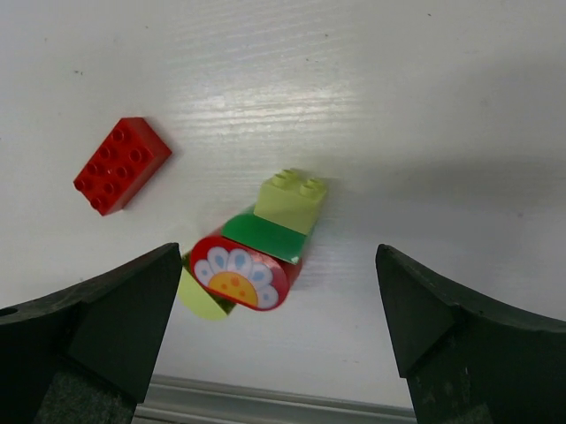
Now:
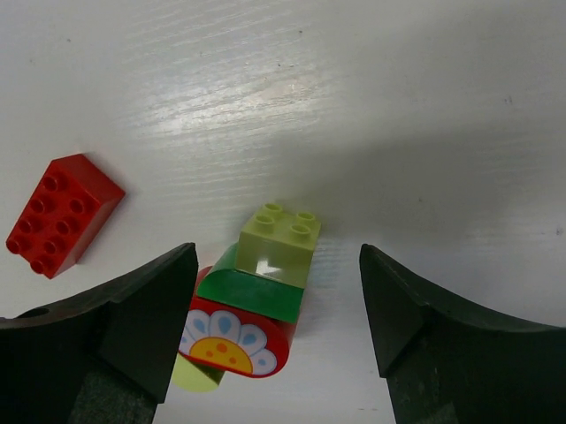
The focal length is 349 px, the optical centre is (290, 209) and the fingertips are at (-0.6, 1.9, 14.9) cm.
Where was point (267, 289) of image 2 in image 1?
[277, 233]
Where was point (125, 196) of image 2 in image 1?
[171, 155]
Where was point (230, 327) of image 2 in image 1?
[244, 263]
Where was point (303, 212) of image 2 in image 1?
[314, 179]
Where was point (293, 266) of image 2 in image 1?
[300, 215]
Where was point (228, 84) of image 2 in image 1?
[265, 71]
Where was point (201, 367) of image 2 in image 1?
[215, 298]
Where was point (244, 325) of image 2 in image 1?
[255, 263]
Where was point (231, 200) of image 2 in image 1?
[256, 166]
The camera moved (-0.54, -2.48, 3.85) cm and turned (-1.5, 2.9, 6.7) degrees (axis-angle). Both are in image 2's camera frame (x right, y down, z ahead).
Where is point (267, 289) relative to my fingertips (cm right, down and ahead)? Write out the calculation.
Same point in image 1: (277, 233)
Lens distortion: small
Corrected for the turn = (277, 233) rotated by (1.5, -2.9, -6.7) degrees = (262, 226)
Disparity in y = 226 − 289 = -63 px
Pixels from centre = 226 − 209 = 17 px
Depth = (focal length × move down − pixels from centre × move ahead) ÷ disparity = (349 × (-2.48) − 17 × 3.85) ÷ (-63) = (-865.52 − 65.45) ÷ (-63) = -930.97 ÷ (-63) = 14.8 cm
Right of the camera = (x − centre x) × depth ÷ focal length = (267 − 290) × 14.8 ÷ 349 = -1.0 cm
Down from the camera = (y − centre y) × depth ÷ focal length = (289 − 209) × 14.8 ÷ 349 = 3.4 cm
Offset = (right, down, depth) − fingertips = (-1.0, 3.4, 14.8) − (-0.6, 1.9, 14.9) = (-0.4, 1.5, -0.1) cm
Would closing now pinch that exact spot? yes
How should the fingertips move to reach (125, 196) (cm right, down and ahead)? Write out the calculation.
Same point in image 1: (171, 155)
Lens distortion: small
Corrected for the turn = (171, 155) rotated by (1.5, -2.9, -6.7) degrees = (144, 160)
Disparity in y = 160 − 196 = -36 px
Pixels from centre = 160 − 209 = -49 px
Depth = (focal length × move down − pixels from centre × move ahead) ÷ disparity = (349 × (-2.48) − (-49) × 3.85) ÷ (-36) = (-865.52 − (-188.65)) ÷ (-36) = -676.87 ÷ (-36) = 18.8 cm
Right of the camera = (x − centre x) × depth ÷ focal length = (125 − 290) × 18.8 ÷ 349 = -8.9 cm
Down from the camera = (y − centre y) × depth ÷ focal length = (196 − 209) × 18.8 ÷ 349 = -0.7 cm
Offset = (right, down, depth) − fingertips = (-8.9, -0.7, 18.8) − (-0.6, 1.9, 14.9) = (-8.3, -2.6, 3.9) cm
Would closing now pinch that exact spot? no
